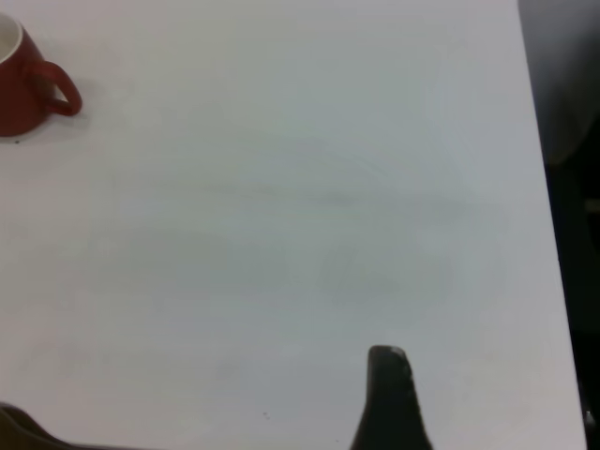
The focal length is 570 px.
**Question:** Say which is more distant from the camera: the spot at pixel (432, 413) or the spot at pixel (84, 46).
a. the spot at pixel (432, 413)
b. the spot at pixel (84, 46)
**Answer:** b

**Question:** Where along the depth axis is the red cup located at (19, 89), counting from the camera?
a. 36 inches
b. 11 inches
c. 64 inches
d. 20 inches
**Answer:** d

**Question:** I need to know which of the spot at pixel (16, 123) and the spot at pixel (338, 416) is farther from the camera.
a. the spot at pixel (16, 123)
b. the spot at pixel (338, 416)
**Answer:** a

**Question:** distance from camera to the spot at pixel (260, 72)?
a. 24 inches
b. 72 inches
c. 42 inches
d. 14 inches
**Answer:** a

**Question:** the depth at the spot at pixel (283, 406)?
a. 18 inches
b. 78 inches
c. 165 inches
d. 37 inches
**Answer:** a

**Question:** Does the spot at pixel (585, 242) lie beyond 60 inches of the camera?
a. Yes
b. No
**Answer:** b

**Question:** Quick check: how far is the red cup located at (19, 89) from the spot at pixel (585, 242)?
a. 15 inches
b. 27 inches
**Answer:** b

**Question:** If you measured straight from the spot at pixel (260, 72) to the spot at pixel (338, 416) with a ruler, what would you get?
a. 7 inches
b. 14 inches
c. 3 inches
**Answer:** b

